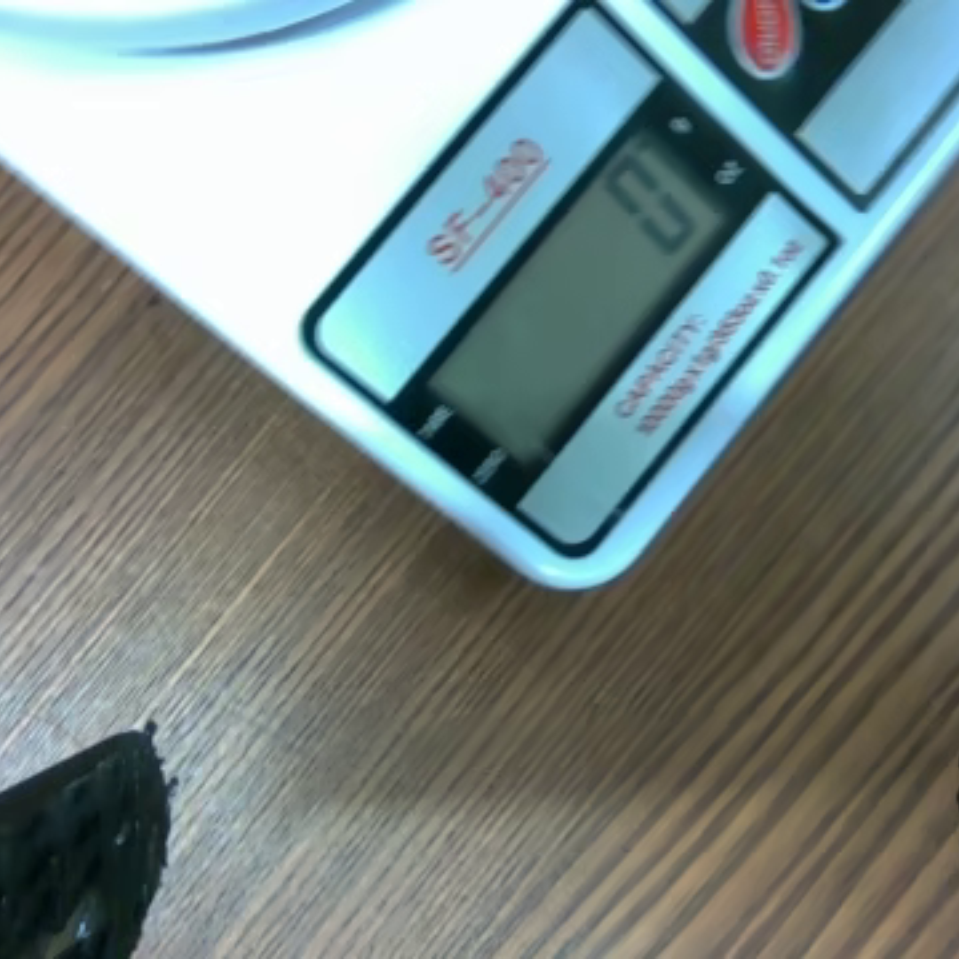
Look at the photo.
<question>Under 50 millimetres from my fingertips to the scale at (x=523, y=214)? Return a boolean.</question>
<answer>false</answer>
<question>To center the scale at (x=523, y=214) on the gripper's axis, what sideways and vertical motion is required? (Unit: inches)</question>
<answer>It's 0.4 inches left and 2.0 inches up.</answer>
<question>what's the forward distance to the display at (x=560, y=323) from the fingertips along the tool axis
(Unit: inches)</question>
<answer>2.3 inches in the pointing direction.</answer>
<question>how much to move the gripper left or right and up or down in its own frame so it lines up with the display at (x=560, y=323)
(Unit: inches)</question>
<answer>Shift 0.1 inches left and 1.4 inches up.</answer>
